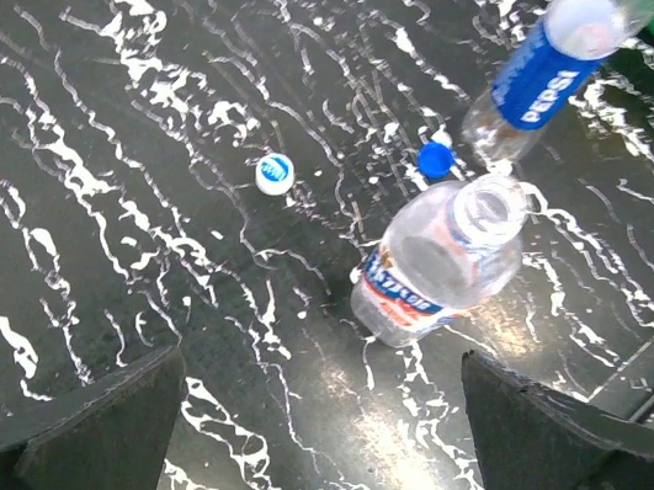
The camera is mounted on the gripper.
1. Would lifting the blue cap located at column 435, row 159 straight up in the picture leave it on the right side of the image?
Yes
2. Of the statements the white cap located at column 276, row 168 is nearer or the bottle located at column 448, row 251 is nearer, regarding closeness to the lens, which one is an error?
The white cap is nearer
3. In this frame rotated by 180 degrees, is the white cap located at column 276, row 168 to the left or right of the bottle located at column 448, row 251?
Right
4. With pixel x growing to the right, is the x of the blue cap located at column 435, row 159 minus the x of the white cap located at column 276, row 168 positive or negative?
Positive
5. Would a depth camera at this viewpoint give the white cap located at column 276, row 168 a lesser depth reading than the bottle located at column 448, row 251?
No
